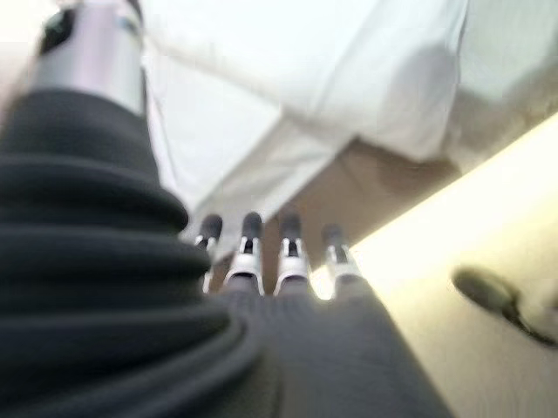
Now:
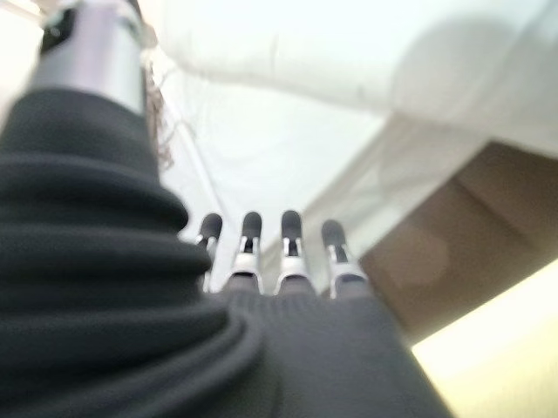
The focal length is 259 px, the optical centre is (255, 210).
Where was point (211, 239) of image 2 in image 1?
on the gripper
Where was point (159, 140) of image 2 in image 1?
hidden
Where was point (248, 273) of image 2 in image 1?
on the gripper
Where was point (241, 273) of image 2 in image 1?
on the gripper
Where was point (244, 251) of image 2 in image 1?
on the gripper
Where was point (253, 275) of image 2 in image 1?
on the gripper
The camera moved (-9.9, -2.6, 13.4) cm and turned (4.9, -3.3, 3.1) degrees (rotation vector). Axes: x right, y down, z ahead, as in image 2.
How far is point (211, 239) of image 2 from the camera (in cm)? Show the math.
Same point in image 1: it moves with the camera, so can't triangulate
Estimated depth ≈ 14.2 cm
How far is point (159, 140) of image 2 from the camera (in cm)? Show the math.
Same point in image 1: hidden, so can't triangulate
Estimated depth ≈ 97.3 cm
